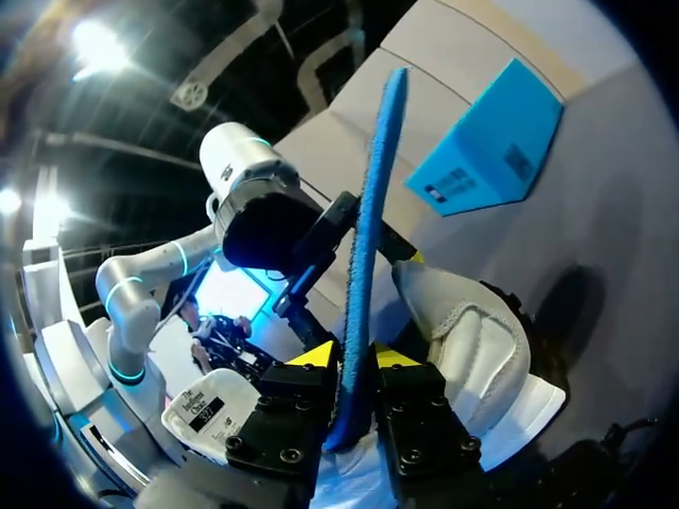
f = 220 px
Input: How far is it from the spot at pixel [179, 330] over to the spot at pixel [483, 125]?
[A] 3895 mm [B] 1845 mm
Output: [A]
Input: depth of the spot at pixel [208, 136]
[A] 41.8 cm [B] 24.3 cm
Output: [B]
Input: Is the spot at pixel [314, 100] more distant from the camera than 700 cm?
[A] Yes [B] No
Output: [B]
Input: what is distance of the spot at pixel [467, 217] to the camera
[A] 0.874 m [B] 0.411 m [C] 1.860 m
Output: [B]
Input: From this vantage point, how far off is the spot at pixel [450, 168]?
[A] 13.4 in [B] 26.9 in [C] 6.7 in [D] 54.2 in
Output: [A]
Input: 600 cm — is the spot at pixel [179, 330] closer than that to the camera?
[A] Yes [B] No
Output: [A]
